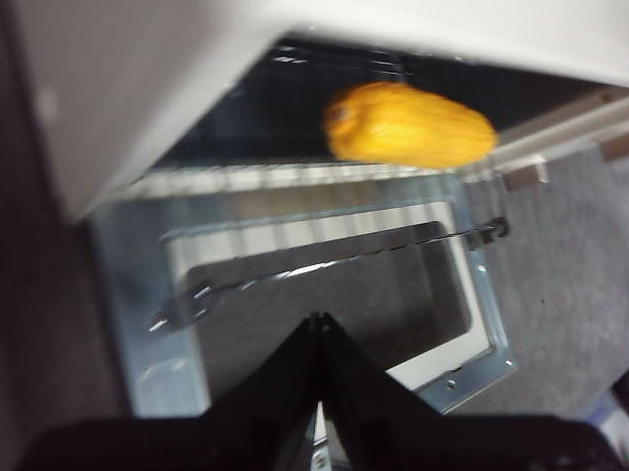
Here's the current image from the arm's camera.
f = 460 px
- viewer distance to point x=339, y=300: 33 cm.
- point x=561, y=379 camera depth: 48 cm.
- depth of point x=56, y=416: 22 cm.
- point x=613, y=360 range from camera: 56 cm.
- deeper of point x=6, y=374 and point x=507, y=167: Point x=507, y=167.
- point x=561, y=379 → point x=507, y=167 length: 25 cm.
- straight-line distance point x=56, y=416 to point x=613, y=360: 59 cm.
- camera range to point x=495, y=401: 41 cm.
